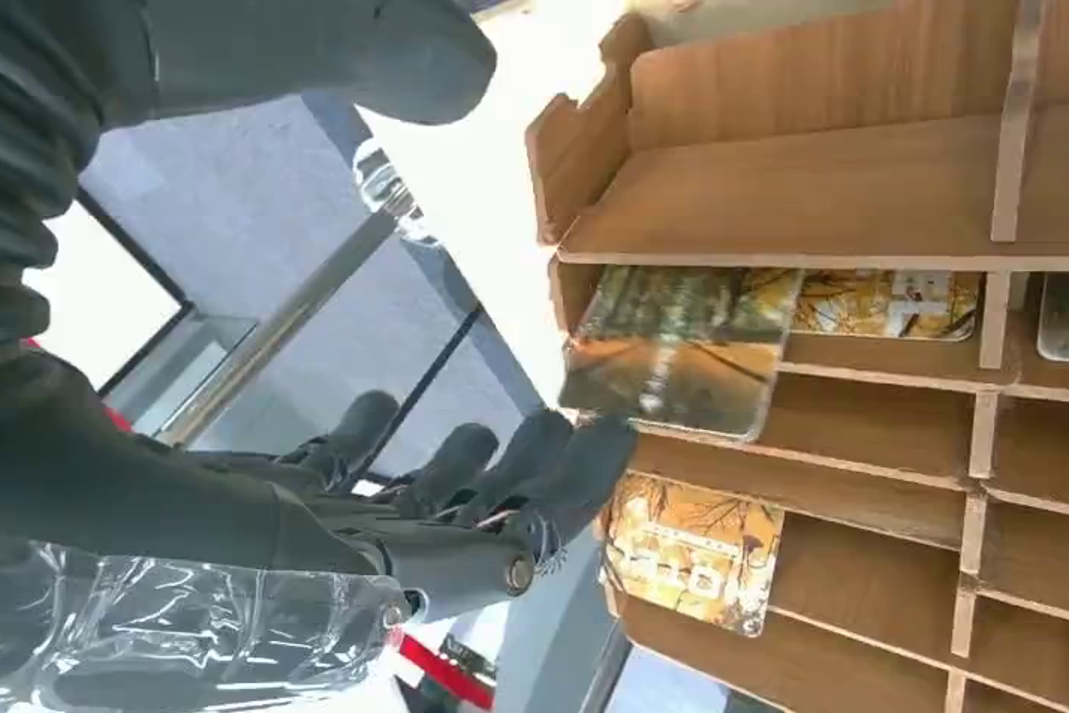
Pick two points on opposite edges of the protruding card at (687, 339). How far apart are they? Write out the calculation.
True span ≈ 5.1 cm
Opposite edges: (581, 321), (780, 356)
Span in pixels = √((780 - 581)² + (356 - 321)²) = 202 px
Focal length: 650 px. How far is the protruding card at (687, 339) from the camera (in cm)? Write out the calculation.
Distance = focal length · true span / span in pixels = 650 · 5.1 / 202 = 16.4 cm
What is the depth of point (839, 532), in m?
0.191
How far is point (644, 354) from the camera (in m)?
0.164
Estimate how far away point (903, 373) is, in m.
0.133
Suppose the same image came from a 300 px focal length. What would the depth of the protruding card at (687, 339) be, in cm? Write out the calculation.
Distance = focal length · true span / span in pixels = 300 · 5.1 / 202 = 7.6 cm
